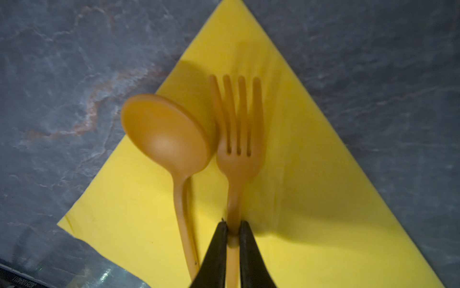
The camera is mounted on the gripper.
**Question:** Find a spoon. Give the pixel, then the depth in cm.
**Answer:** [169, 139], 7.4 cm

